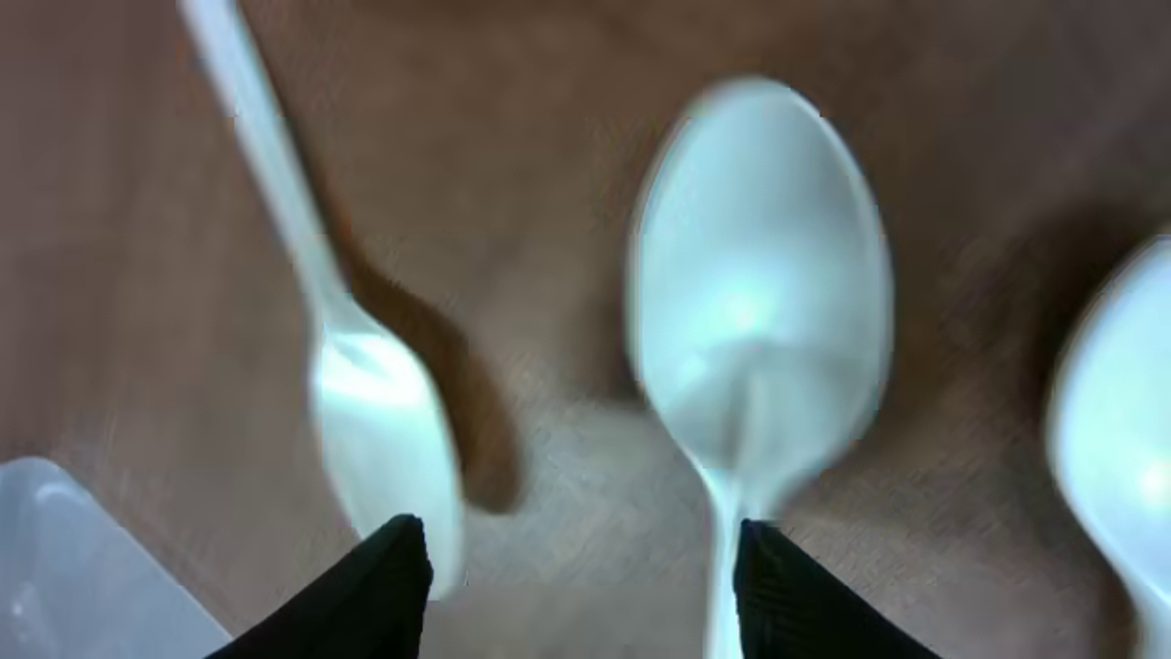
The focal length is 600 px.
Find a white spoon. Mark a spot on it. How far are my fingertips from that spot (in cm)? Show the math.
Where the fingertips would meet: pixel (578, 545), depth ≈ 9.5 cm
White spoon: pixel (762, 321), depth ≈ 9.2 cm
Forward = object depth − fingertip depth = 9.2 − 9.5 = -0.3 cm
Right of the fingertips ≈ 2.8 cm
Down from the fingertips ≈ -3.6 cm
Straight-line distance = √(forward² + right² + down²) = √((-0.3)² + 2.8² + (-3.6)²) = 4.6 cm
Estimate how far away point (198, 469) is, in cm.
17.7
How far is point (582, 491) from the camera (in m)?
0.124
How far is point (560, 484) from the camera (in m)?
0.126
